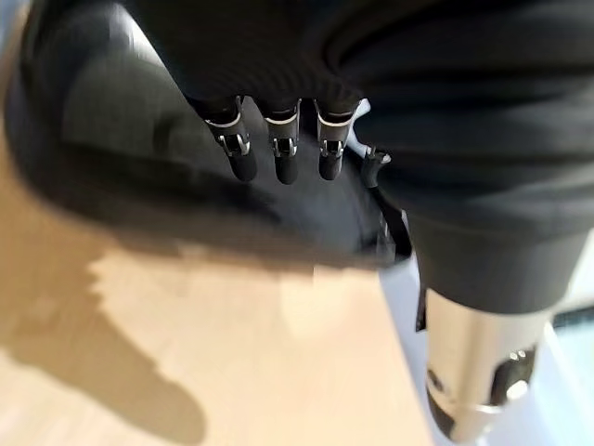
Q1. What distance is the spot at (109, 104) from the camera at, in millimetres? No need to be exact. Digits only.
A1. 125

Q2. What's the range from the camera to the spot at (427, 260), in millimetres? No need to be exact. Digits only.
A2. 65

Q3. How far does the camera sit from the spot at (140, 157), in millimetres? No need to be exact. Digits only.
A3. 130

